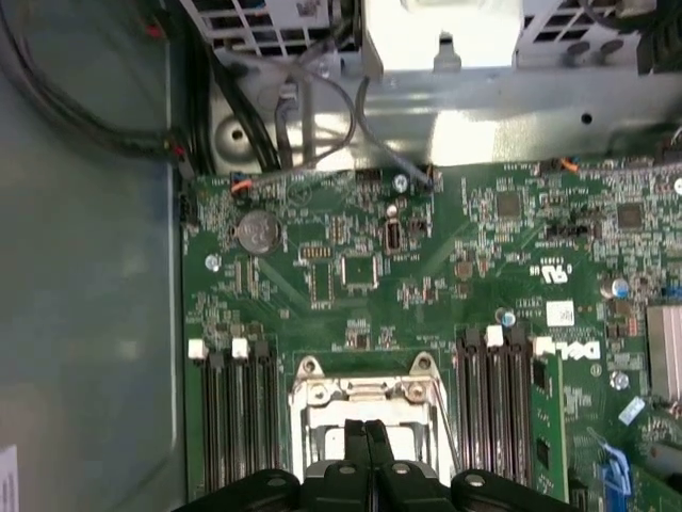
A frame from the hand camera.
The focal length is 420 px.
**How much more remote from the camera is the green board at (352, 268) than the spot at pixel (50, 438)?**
3.4 in

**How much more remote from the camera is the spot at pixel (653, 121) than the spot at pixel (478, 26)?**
3.6 in

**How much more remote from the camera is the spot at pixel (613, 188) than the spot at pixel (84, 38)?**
2.4 in

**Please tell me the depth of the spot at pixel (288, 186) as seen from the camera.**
8.3 in

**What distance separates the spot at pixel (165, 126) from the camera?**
8.0 in

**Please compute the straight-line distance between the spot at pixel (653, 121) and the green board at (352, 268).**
6.9 in

